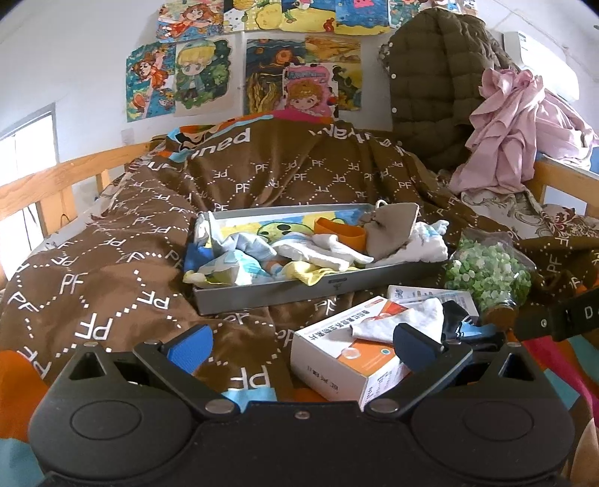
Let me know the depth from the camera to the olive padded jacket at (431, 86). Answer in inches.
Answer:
30.1 inches.
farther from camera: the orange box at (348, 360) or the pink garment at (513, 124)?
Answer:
The pink garment.
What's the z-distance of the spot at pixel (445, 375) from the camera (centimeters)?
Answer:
6.9 centimeters.
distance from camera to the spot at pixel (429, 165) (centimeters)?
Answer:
85.7 centimeters.
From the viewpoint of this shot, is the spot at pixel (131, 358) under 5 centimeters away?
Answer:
No.
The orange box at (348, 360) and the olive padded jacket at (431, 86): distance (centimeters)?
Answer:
97.1 centimeters.
